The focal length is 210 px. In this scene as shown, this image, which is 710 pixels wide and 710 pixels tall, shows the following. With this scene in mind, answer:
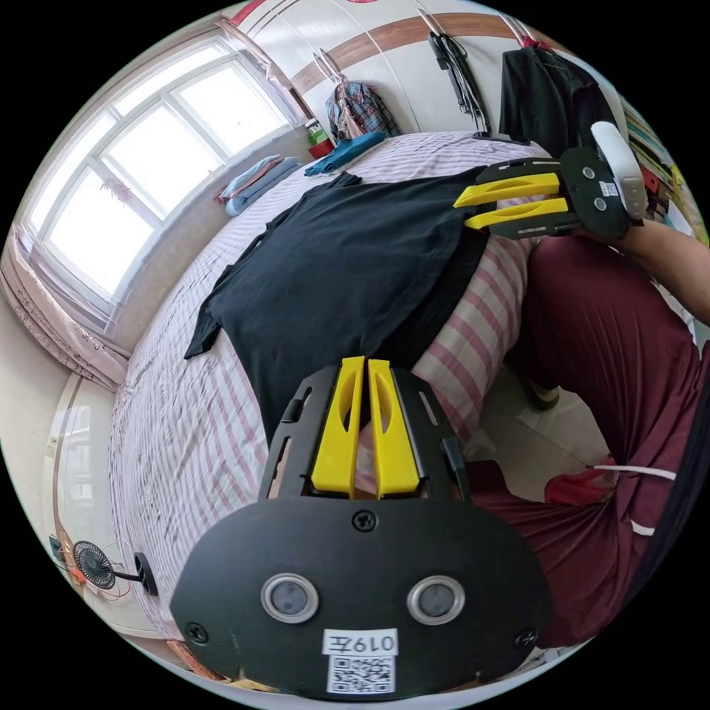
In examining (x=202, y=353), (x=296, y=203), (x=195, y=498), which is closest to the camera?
(x=195, y=498)

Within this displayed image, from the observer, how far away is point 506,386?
903 mm

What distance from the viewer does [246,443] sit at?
350 mm

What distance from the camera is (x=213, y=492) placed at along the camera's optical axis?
0.332m

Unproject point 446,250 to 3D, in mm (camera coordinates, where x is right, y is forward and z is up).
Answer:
(151, 310, 189)

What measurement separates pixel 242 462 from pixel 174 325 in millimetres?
1198

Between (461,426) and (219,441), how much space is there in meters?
0.506

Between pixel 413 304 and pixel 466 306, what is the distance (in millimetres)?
80

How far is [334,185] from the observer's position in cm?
73.7

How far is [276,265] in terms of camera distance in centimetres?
57.5

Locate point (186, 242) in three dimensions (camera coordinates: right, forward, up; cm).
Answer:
(-210.1, 178.0, 145.2)

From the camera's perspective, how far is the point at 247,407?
15.40 inches

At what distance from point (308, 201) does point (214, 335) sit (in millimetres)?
703

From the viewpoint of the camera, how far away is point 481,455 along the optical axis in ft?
2.694

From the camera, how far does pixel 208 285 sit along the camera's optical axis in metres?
0.943

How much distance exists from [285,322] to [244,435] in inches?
9.87

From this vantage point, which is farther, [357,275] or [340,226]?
[340,226]

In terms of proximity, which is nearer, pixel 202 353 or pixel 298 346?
pixel 298 346

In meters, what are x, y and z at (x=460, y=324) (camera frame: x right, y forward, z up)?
(0.149, 0.280, 0.053)

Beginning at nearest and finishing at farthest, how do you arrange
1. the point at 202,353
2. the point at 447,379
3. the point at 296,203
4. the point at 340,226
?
1. the point at 447,379
2. the point at 340,226
3. the point at 202,353
4. the point at 296,203

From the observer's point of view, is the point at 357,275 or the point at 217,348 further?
the point at 217,348

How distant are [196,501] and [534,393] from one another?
1.317 metres

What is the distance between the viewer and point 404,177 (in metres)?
0.527
